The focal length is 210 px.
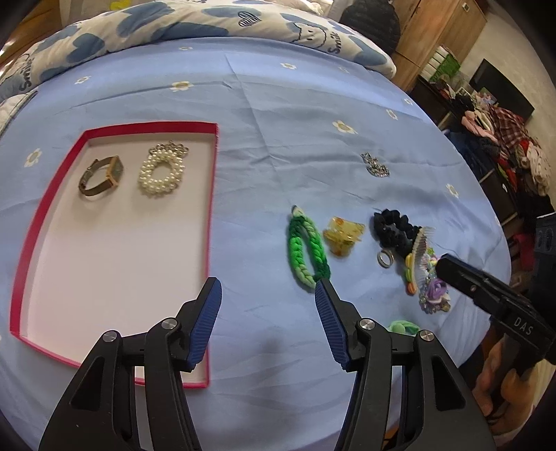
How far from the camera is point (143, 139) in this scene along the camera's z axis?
0.243 m

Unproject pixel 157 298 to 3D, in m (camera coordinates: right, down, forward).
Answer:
(-0.094, 0.059, 0.158)

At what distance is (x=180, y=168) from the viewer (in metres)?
0.220

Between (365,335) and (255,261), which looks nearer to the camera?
(365,335)

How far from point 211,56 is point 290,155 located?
440 mm

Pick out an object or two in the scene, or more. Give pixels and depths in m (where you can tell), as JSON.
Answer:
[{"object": "blue flowered bedsheet", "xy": [278, 138], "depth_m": 0.299}, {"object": "pearl bracelet", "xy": [161, 169]}, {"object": "gold watch", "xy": [103, 175], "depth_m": 0.204}, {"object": "red-rimmed tray", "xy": [211, 208], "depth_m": 0.215}]

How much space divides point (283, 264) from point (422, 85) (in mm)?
2238

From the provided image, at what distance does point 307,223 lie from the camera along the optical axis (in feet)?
0.709

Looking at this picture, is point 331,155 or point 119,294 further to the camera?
point 331,155

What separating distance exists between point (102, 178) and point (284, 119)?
0.955 feet

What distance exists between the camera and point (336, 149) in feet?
1.060

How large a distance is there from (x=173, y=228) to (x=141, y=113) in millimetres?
232

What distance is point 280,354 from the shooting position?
156mm

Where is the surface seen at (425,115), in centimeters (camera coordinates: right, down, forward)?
(68.6, -49.8, 65.1)

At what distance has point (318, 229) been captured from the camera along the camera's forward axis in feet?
0.767

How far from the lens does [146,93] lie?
0.972 feet

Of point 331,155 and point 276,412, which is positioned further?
point 331,155

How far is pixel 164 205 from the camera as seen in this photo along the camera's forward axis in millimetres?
204
